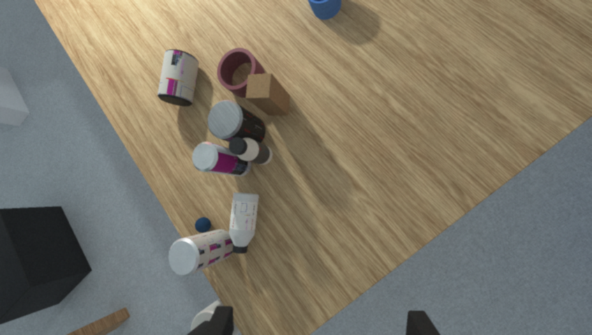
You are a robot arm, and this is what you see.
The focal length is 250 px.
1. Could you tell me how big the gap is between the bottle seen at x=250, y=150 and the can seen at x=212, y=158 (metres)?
0.008 metres.
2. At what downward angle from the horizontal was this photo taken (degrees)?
72°.
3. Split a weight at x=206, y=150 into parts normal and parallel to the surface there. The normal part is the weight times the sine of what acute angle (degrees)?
90°.
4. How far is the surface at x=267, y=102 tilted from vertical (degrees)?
0°.
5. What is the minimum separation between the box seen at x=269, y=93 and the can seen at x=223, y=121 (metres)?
0.017 metres.
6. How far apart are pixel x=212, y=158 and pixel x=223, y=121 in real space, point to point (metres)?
0.075 metres.
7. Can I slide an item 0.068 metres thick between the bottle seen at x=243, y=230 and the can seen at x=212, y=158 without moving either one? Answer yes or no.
No.
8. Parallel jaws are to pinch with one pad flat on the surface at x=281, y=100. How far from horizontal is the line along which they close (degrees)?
0°.
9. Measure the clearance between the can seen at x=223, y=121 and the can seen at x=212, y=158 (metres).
0.012 metres.
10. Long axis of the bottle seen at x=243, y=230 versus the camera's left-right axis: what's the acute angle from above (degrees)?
84°.
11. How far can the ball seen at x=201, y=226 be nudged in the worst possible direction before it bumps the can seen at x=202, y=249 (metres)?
0.007 metres.
